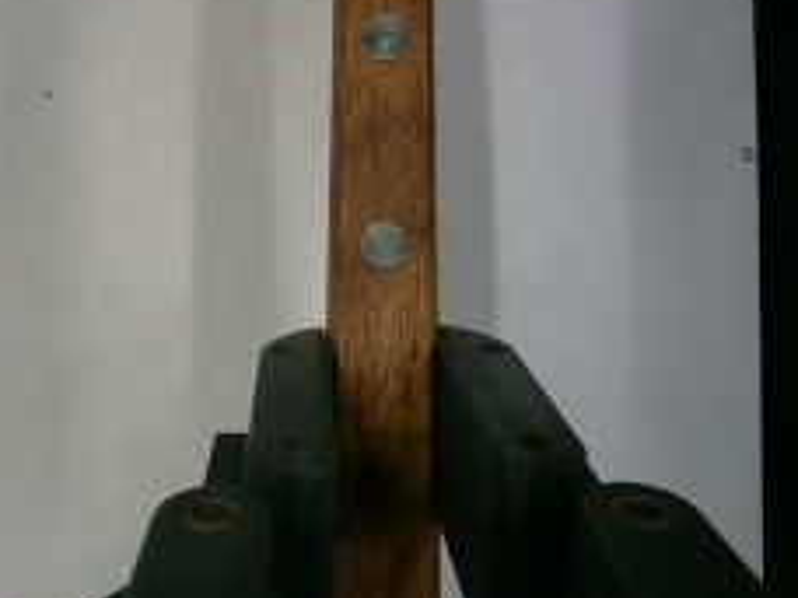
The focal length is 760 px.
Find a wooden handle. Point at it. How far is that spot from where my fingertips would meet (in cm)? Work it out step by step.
Where the fingertips would meet: pixel (383, 390), depth ≈ 11.4 cm
Wooden handle: pixel (383, 169), depth ≈ 8.6 cm
Forward = object depth - fingertip depth = 8.6 - 11.4 = -2.8 cm
Right of the fingertips ≈ -0.2 cm
Down from the fingertips ≈ -2.7 cm
Total distance = sqrt(forward^2 + right^2 + down^2) = sqrt((-2.8)^2 + (-0.2)^2 + (-2.7)^2) = 3.9 cm
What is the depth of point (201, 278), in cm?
15.6
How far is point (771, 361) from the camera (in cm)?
19.0
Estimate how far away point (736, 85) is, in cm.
15.2
